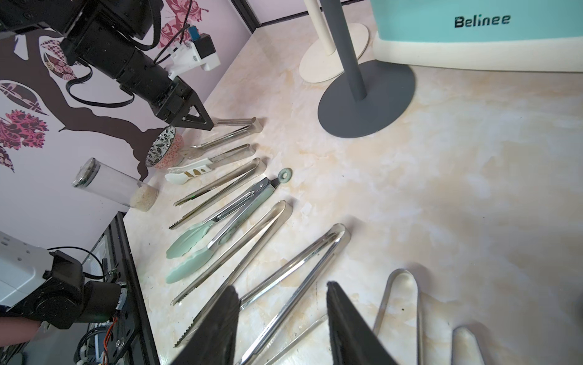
The scene depth at pixel 70,69 is 467 millimetres.
From the lens, pixel 91,174 is about 423 millimetres away.
The Euclidean distance from pixel 70,69 to pixel 475,145 measures 786 millimetres.
Comparing pixel 241,85 with pixel 475,145, the nearer to the camera is pixel 475,145.
The z-distance from the camera to pixel 504,58 is 216 millimetres.
From pixel 504,58 to pixel 336,230 it is 231 millimetres.
